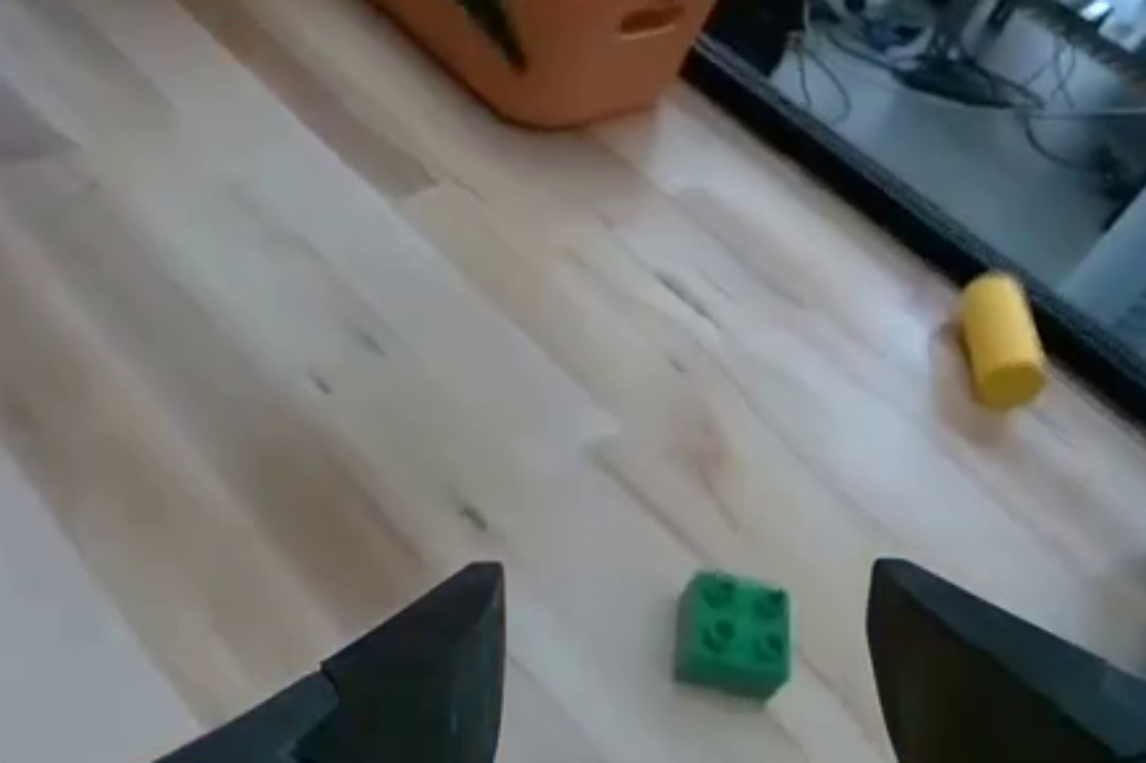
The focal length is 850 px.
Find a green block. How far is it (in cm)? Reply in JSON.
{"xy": [735, 633], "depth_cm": 26.1}
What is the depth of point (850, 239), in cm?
44.9
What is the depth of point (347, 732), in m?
0.07
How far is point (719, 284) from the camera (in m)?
0.40
